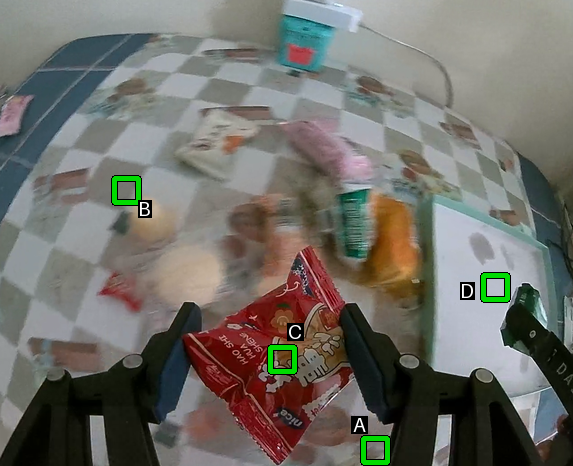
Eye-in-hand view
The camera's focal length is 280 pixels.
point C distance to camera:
0.091 m
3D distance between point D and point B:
0.463 m
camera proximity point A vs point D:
point A
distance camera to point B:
0.253 m
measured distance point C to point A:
0.202 m
